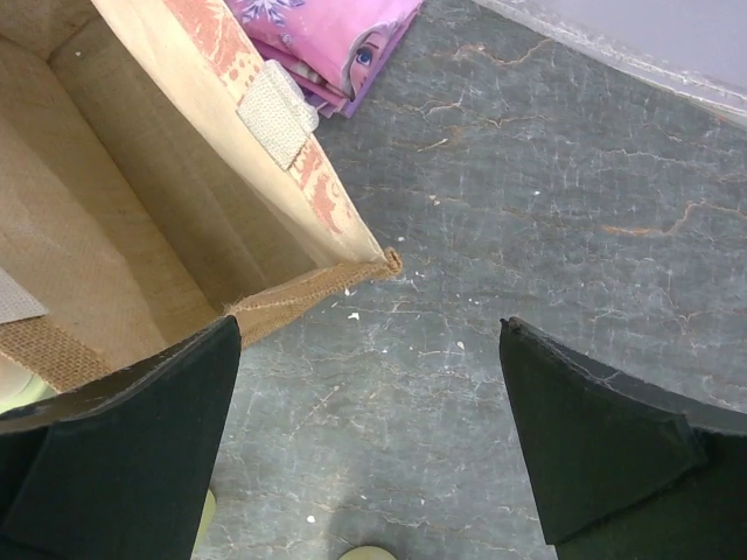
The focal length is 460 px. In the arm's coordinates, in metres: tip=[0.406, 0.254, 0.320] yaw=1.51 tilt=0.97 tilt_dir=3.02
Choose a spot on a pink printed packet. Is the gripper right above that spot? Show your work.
Pink printed packet: pixel (333, 35)
Spot straight below the gripper: (343, 323)
Gap right in the picture: about -0.012 m
Gap up in the picture: about 0.266 m
Picture right, in the arm's axes = (cos(yaw), sin(yaw)) = (cos(1.51), sin(1.51)) = (0.061, 0.998)
Picture up, in the arm's axes = (-sin(yaw), cos(yaw)) = (-0.998, 0.061)
Move = gap right * picture right + gap up * picture up = -0.012 * (0.061, 0.998) + 0.266 * (-0.998, 0.061) = (-0.266, 0.004) m
Goal = tip + move = (0.406, 0.254) + (-0.266, 0.004) = (0.140, 0.258) m
Distance to move = sqrt((-0.266)^2 + 0.004^2) = 0.266 m
Lined up (within 0.02 m)? 0.266 >= 0.02, so no
